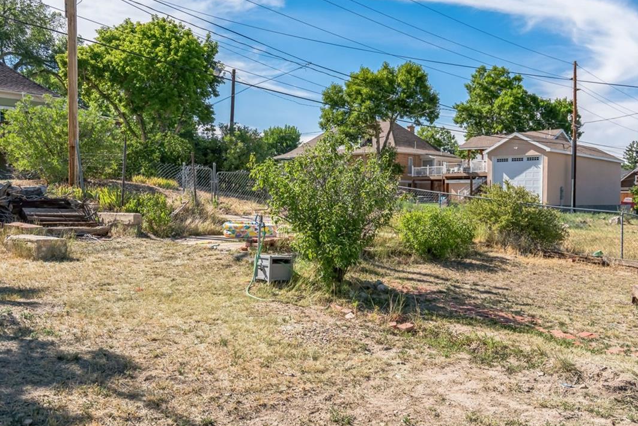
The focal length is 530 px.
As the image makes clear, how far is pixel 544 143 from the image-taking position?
1360 inches

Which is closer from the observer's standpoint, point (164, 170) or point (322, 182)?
point (322, 182)

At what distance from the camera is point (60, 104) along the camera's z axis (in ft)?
60.8

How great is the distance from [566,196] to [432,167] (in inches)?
448

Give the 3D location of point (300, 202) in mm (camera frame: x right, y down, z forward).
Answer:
(-243, -155, 7504)

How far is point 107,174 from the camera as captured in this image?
19.7 meters

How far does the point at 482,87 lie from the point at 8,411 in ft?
173

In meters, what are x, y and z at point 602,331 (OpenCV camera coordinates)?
(3.75, 1.56, 6.70)

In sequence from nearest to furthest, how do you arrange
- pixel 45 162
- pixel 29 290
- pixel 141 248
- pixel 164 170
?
1. pixel 29 290
2. pixel 141 248
3. pixel 45 162
4. pixel 164 170

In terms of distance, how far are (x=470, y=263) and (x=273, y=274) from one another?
561 centimetres

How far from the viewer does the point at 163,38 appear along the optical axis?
103ft

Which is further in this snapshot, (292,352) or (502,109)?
(502,109)

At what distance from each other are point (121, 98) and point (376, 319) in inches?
1190

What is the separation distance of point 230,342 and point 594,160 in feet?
128

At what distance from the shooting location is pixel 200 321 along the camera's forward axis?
6.03 metres

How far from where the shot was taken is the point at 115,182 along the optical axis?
19.6 metres

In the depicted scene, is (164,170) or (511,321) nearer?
(511,321)

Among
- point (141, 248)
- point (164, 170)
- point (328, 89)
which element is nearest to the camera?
point (141, 248)

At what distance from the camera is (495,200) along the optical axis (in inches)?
551

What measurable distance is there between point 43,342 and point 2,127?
1659cm

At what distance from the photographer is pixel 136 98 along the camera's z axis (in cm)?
3142

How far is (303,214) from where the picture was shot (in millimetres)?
7526

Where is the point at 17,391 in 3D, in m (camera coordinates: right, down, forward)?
(-2.09, 1.23, 3.91)
